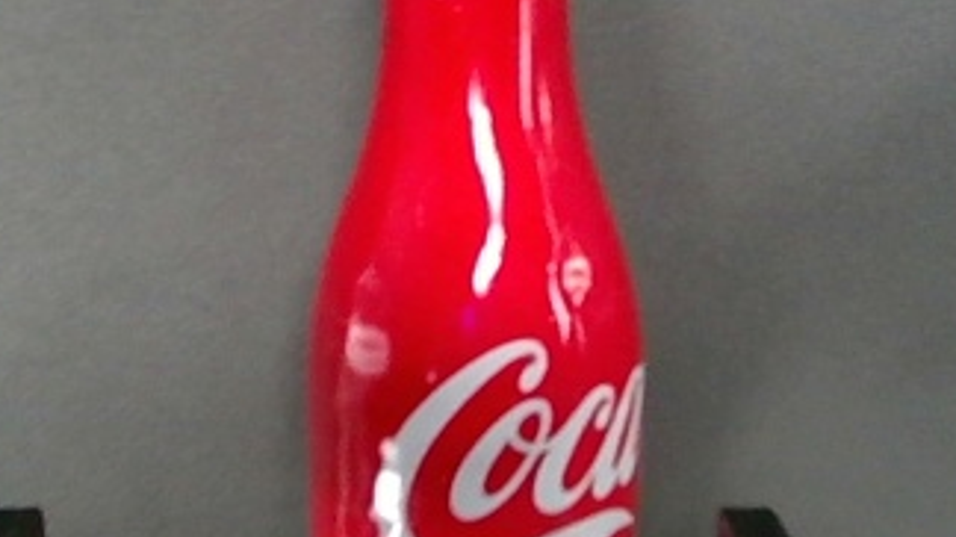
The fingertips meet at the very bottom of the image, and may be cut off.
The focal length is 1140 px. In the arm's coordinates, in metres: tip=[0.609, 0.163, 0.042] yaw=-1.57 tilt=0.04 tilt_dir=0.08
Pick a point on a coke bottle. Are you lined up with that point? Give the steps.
Coke bottle: at (482, 405)
Going straight down, the gripper lands at: (370, 530)
Error right in the image ≈ 0.016 m
Error up in the image ≈ 0.018 m
Image right, in the arm's axes = (cos(yaw), sin(yaw)) = (cos(-1.57), sin(-1.57)) = (0.001, -1.000)
Image up, in the arm's axes = (-sin(yaw), cos(yaw)) = (1.000, 0.001)
Move = error right × image right + error up × image up = 0.016 × (0.001, -1.000) + 0.018 × (1.000, 0.001) = (0.018, -0.016) m
Goal = tip + move = (0.609, 0.163) + (0.018, -0.016) = (0.627, 0.147) m
Distance to move = √(0.018² + (-0.016)²) = 0.024 m
Lined up (within 0.02 m)? 0.024 ≥ 0.02, so no
